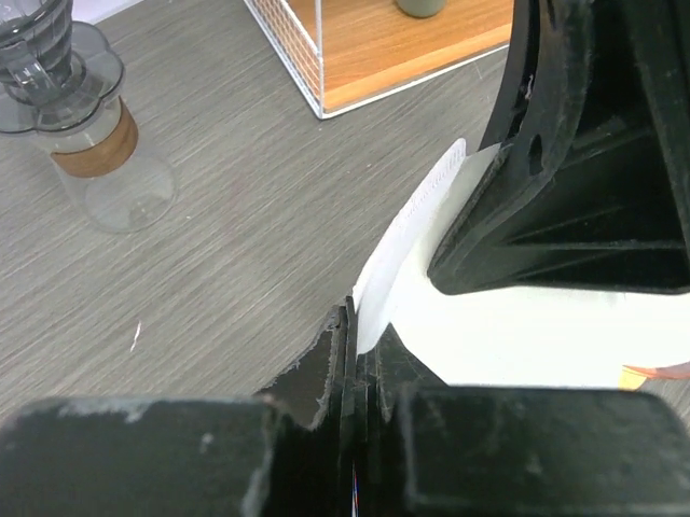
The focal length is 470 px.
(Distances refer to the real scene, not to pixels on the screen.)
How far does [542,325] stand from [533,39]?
0.345 ft

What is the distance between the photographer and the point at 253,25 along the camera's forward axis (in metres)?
0.525

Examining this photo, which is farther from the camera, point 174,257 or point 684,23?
point 174,257

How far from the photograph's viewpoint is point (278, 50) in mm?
507

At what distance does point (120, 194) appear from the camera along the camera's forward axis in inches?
15.40

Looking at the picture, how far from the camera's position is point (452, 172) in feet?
0.449

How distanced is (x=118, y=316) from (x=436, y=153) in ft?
1.068

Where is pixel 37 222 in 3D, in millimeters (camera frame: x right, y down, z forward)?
(-273, -32, 424)

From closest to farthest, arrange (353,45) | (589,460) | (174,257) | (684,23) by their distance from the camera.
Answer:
(589,460) < (684,23) < (174,257) < (353,45)

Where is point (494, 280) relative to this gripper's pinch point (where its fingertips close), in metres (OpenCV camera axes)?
(0.045, -0.011, 0.002)

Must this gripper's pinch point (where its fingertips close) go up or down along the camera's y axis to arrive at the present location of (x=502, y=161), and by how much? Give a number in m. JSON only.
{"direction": "up", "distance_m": 0.044}

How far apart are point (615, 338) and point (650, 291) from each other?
0.226 ft

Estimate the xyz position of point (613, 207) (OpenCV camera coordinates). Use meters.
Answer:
(0.070, -0.013, 0.117)

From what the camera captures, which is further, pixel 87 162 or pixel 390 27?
pixel 390 27

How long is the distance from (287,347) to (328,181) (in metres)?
0.162

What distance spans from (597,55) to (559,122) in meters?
0.013

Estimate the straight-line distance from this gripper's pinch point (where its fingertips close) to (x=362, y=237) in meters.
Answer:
0.278

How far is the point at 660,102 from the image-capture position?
0.073 m

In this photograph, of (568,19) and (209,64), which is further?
(209,64)

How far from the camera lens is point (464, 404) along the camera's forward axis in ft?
0.109

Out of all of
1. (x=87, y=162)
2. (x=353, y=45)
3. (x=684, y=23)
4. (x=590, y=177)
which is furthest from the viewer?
(x=353, y=45)

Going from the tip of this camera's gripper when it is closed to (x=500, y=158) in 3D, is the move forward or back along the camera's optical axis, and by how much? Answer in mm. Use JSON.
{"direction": "back", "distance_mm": 30}

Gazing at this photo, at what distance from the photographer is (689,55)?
66 mm

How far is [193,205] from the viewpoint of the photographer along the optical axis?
0.434 metres

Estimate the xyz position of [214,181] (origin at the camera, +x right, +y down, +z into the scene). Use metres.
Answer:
(-0.123, -0.073, 0.444)

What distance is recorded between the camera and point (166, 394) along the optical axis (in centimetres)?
36.8

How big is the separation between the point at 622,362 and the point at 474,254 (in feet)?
0.325
